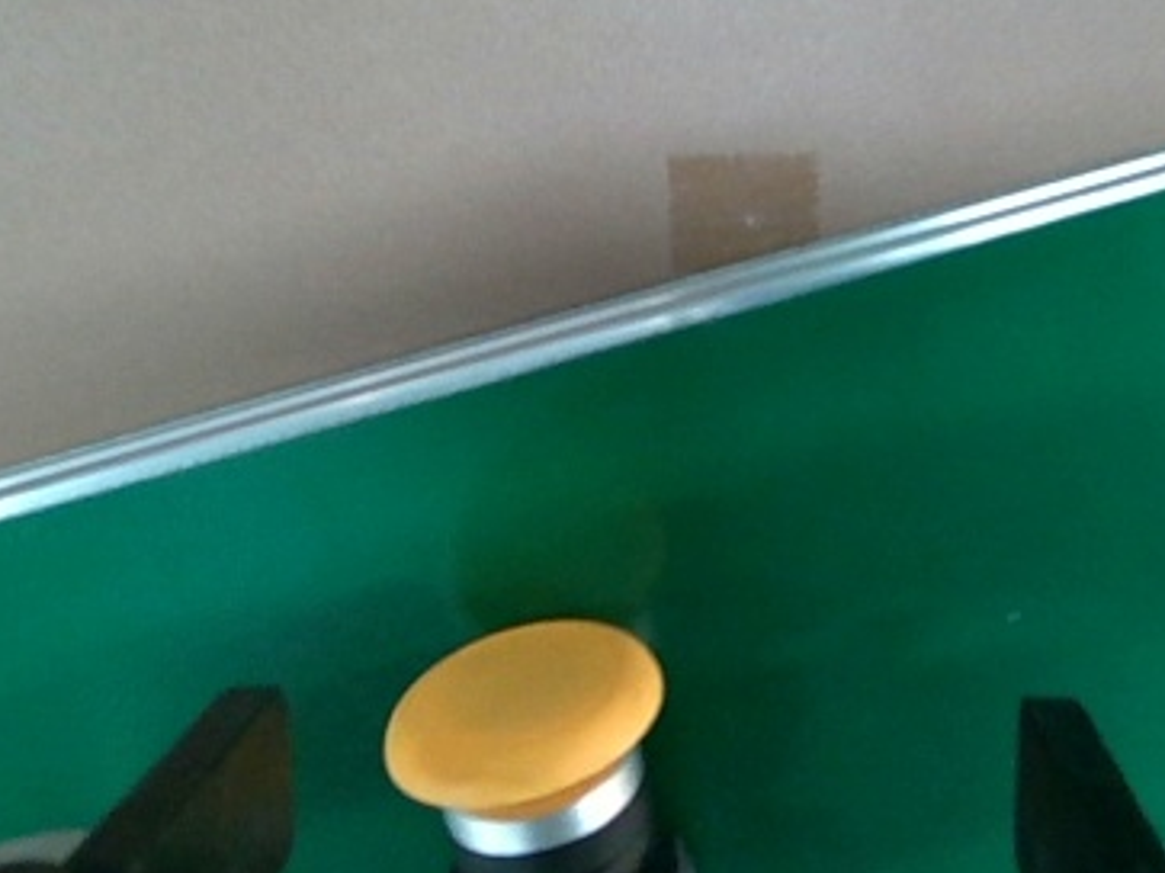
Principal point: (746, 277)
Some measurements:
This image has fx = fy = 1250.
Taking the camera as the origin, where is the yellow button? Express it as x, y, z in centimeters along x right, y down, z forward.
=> [-3.2, 6.1, 17.0]
